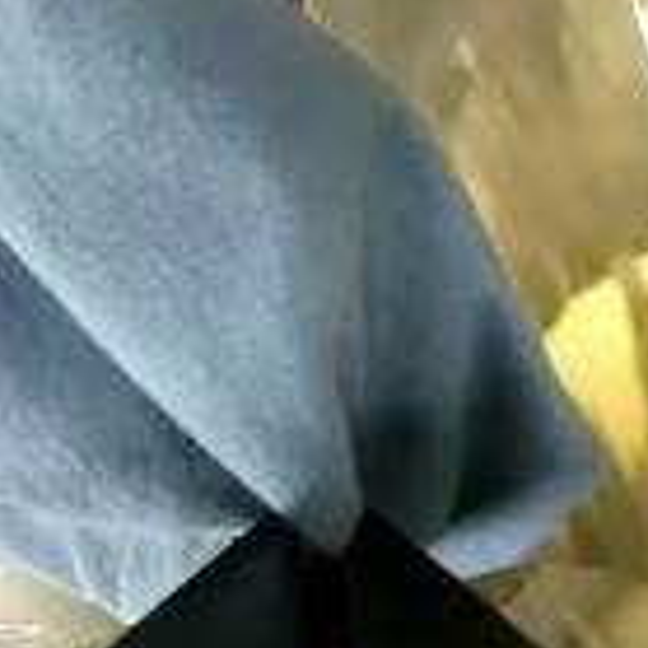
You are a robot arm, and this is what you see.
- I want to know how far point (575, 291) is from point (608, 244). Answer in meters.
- approx. 0.011 meters
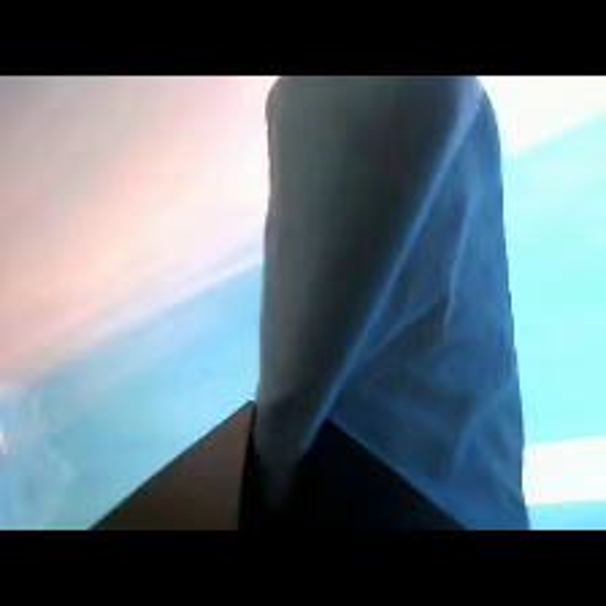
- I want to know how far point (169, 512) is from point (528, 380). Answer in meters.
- approx. 0.350 meters
